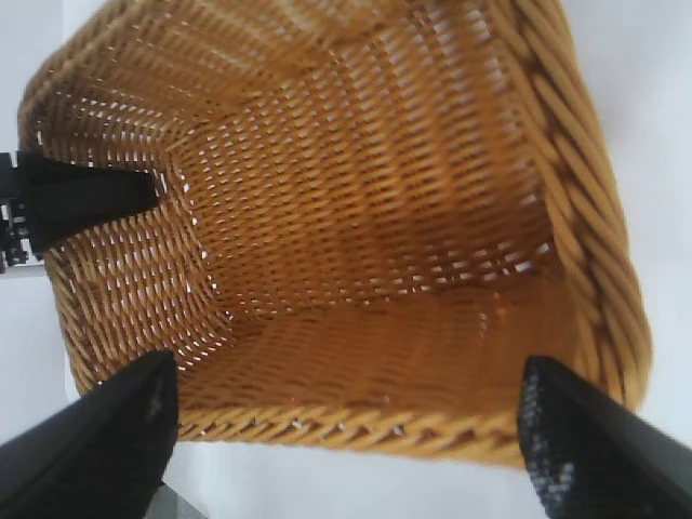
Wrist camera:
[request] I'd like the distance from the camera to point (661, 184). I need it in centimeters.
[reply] Roughly 23 cm
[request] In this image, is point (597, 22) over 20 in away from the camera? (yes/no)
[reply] No
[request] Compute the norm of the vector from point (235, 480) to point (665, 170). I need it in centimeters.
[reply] Roughly 38 cm
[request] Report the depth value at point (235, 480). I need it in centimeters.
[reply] Roughly 45 cm
